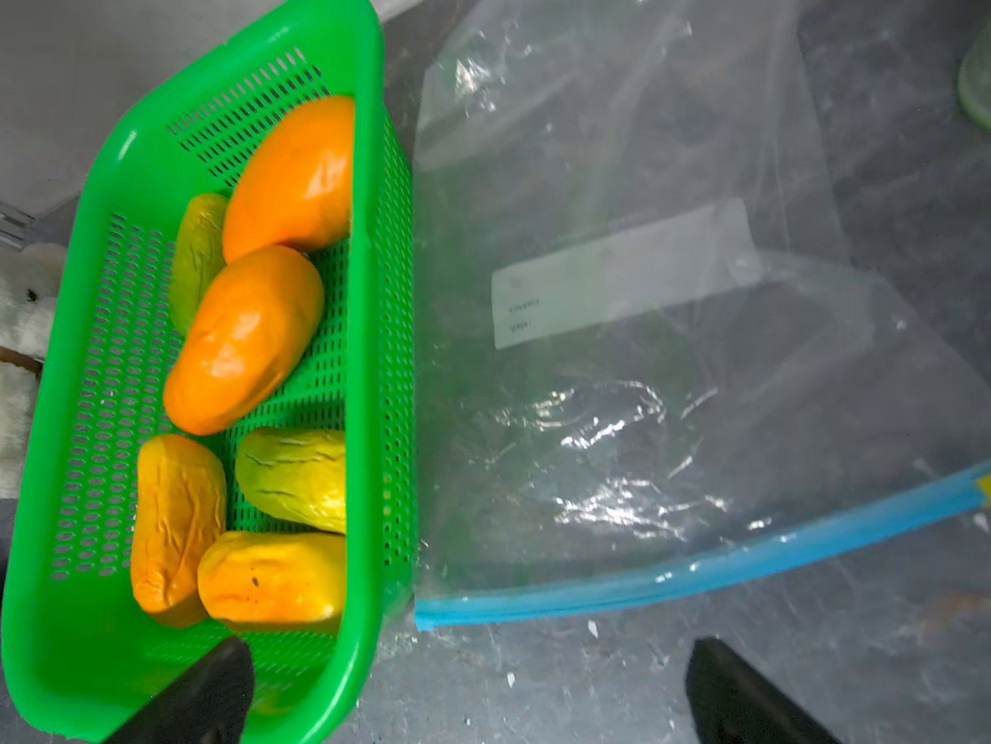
Gripper needs to face the green basket at column 374, row 208. What's the shift across and up/down? A rough figure will do. Answer: 2 in to the left, 3 in up
Is the gripper going to be short of the green basket at column 374, row 208 even after moving 4.1 in in the direction it points? Return a boolean. Answer: true
